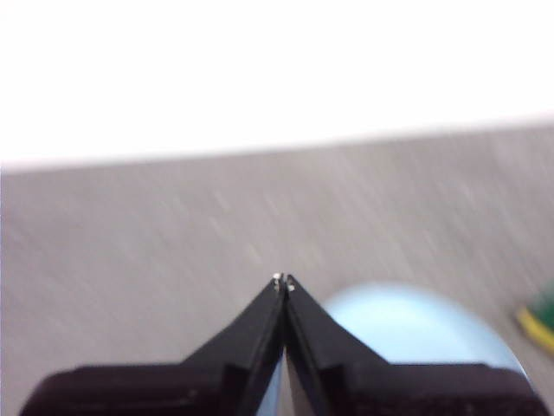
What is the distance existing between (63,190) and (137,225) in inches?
7.39

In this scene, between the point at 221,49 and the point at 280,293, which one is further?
the point at 221,49

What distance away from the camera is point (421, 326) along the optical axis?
43.1 cm

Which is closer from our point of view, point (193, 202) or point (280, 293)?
point (280, 293)

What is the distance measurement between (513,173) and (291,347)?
2.592ft

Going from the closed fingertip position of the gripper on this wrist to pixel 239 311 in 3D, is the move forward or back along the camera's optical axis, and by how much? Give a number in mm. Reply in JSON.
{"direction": "forward", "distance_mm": 318}

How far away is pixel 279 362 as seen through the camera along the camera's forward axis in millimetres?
111

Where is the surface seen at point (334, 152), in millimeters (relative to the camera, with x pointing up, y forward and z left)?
(117, 824, -107)

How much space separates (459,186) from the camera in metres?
0.711

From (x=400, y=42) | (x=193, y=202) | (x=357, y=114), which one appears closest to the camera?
(x=193, y=202)

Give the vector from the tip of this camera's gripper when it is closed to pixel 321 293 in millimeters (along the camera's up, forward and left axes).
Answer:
(-76, 346, -46)

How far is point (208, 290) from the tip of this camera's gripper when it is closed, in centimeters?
36.4

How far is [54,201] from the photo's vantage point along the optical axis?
64.8 cm

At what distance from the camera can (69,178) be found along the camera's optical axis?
2.332ft

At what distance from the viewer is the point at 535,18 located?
82.5 centimetres

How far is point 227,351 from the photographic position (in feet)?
0.271

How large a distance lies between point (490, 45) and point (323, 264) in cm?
65.0

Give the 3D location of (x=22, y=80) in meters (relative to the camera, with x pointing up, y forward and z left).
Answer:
(0.214, 0.655, 0.434)

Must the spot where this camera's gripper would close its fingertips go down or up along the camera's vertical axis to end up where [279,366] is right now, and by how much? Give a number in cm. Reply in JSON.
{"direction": "down", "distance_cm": 1.8}

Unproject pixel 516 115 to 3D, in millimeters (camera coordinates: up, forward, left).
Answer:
(227, 964, -568)

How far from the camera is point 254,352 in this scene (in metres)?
0.082

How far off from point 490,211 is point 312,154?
34.4 cm

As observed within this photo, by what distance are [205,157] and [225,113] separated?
96mm

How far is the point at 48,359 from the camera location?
0.392m

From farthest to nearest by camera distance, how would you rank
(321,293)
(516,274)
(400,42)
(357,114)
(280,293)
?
1. (357,114)
2. (400,42)
3. (516,274)
4. (321,293)
5. (280,293)

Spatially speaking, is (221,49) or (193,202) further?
(221,49)

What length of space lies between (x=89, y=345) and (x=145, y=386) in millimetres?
415
